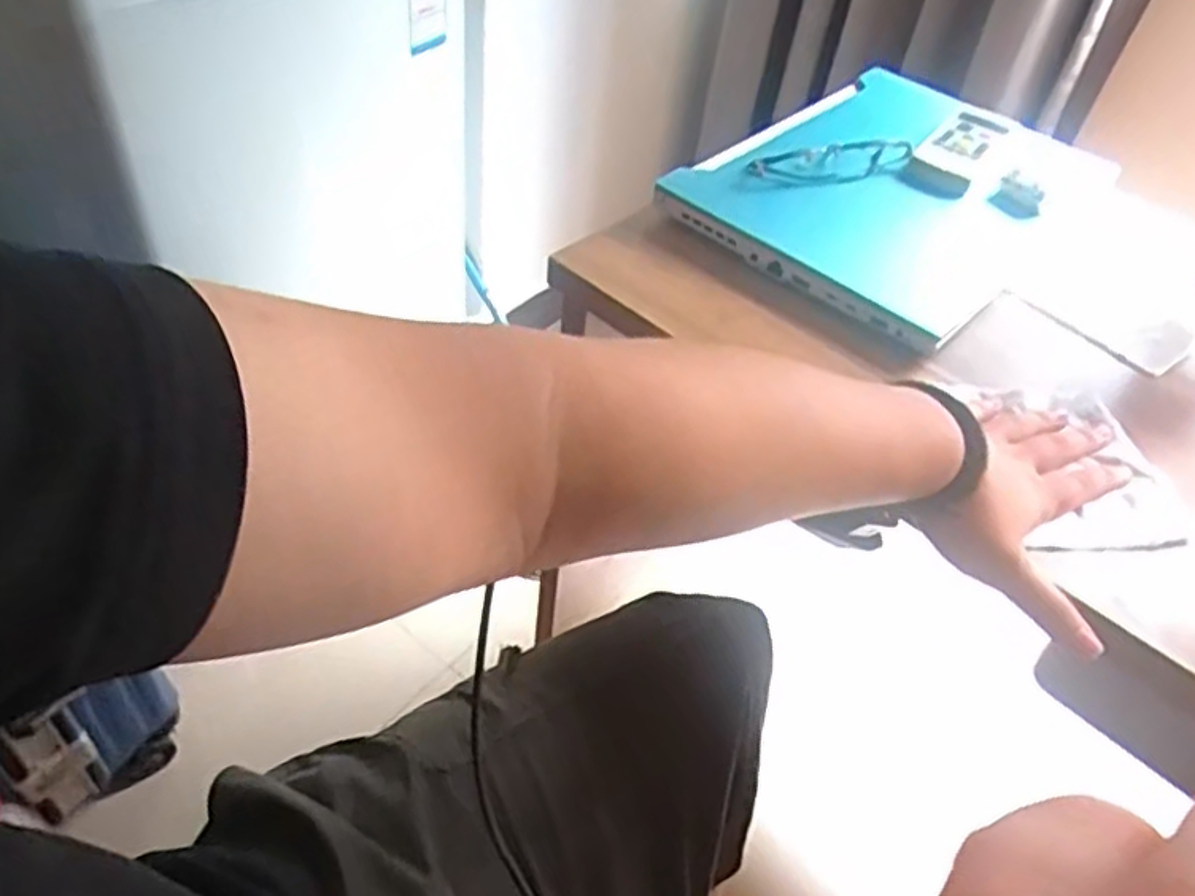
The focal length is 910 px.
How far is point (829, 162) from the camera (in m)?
0.734
